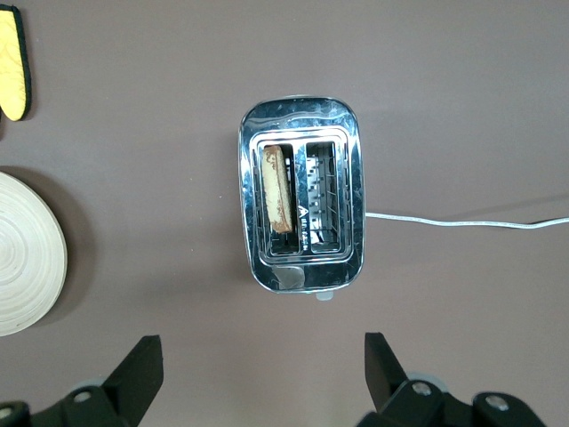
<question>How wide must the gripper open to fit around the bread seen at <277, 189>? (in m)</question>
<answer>I'd estimate 0.029 meters.</answer>
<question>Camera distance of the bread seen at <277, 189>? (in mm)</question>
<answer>That's 408 millimeters.</answer>
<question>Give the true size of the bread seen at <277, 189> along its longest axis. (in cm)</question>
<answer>It's about 10.7 centimeters long.</answer>
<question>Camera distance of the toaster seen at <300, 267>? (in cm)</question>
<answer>Around 43.9 centimeters.</answer>
